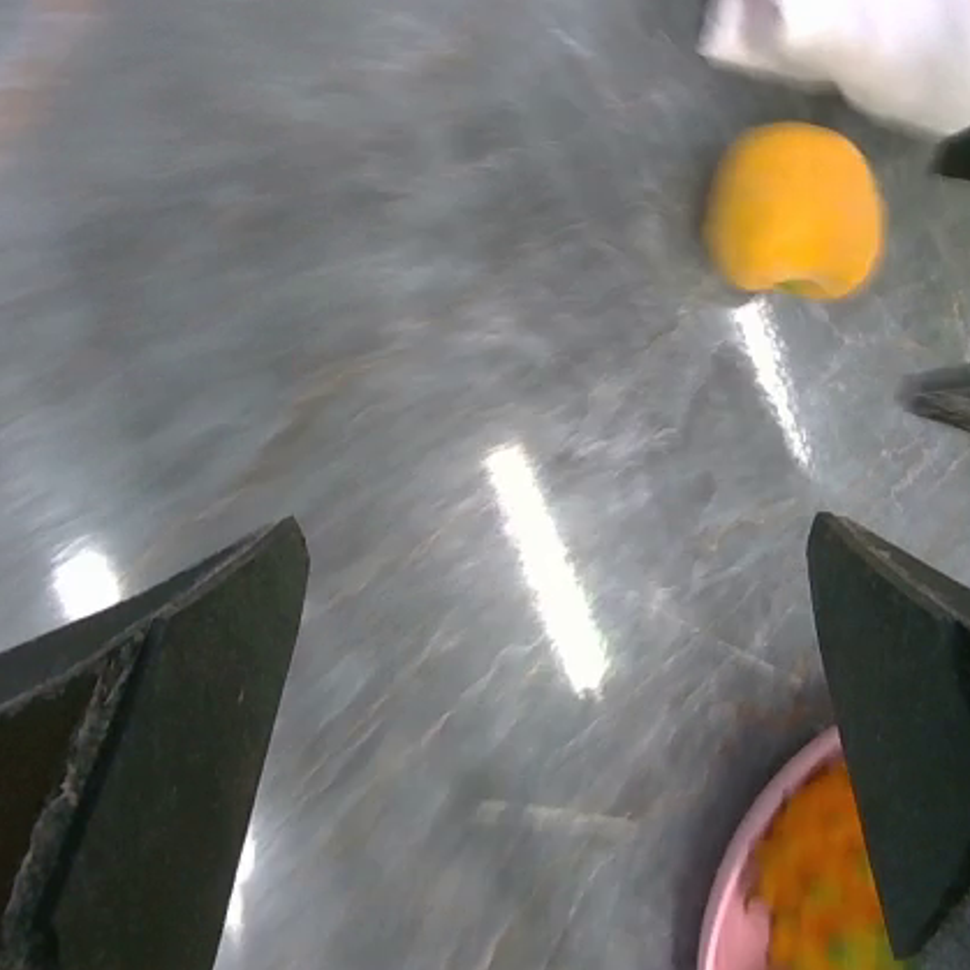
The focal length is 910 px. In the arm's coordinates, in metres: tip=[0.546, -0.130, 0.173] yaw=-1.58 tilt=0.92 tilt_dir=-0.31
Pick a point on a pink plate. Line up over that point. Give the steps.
Pink plate: pixel (732, 934)
Going straight down, the gripper lands at: (381, 478)
Gap right in the picture ≈ 0.136 m
Gap up in the picture ≈ -0.185 m
Picture right, in the arm's axes = (cos(yaw), sin(yaw)) = (cos(-1.58), sin(-1.58)) = (-0.009, -1.000)
Picture up, in the arm's axes = (-sin(yaw), cos(yaw)) = (1.000, -0.009)
Move = gap right · picture right + gap up · picture up = 0.136 · (-0.009, -1.000) + (-0.185) · (1.000, -0.009) = (-0.186, -0.134) m
Goal = tip + move = (0.546, -0.130) + (-0.186, -0.134) = (0.360, -0.264) m
Distance to move = √((-0.186)² + (-0.134)²) = 0.229 m
Lined up before the move (within 0.02 m)? 0.229 ≥ 0.02, so no
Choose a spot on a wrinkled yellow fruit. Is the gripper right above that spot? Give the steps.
Wrinkled yellow fruit: pixel (795, 216)
Going straight down, the gripper lands at: (381, 478)
Gap right in the picture ≈ 0.133 m
Gap up in the picture ≈ 0.087 m
Picture right, in the arm's axes = (cos(yaw), sin(yaw)) = (cos(-1.58), sin(-1.58)) = (-0.009, -1.000)
Picture up, in the arm's axes = (-sin(yaw), cos(yaw)) = (1.000, -0.009)
Move = gap right · picture right + gap up · picture up = 0.133 · (-0.009, -1.000) + 0.087 · (1.000, -0.009) = (0.086, -0.134) m
Goal = tip + move = (0.546, -0.130) + (0.086, -0.134) = (0.632, -0.264) m
Distance to move = √(0.086² + (-0.134)²) = 0.159 m
Lined up (within 0.02 m)? 0.159 ≥ 0.02, so no
